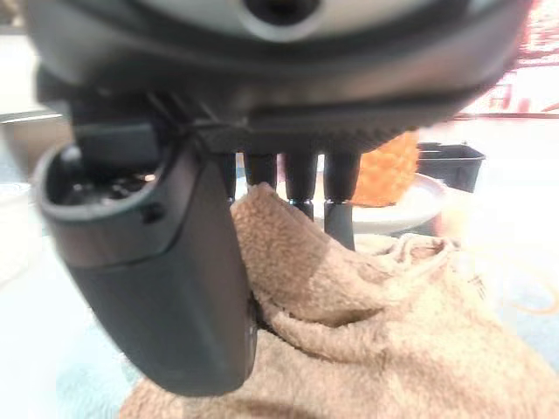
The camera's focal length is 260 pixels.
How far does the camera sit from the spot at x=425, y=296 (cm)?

Its depth is about 11.5 cm.

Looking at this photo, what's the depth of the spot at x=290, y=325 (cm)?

It's 9.3 cm away.

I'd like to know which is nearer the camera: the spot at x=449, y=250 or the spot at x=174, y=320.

Should be the spot at x=174, y=320.

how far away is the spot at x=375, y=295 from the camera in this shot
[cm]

The depth is 10.3 cm.

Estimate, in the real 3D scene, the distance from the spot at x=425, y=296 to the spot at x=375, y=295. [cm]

Straight line: 2.9 cm.

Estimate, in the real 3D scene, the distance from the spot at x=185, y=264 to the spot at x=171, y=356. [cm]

Just about 2.5 cm.

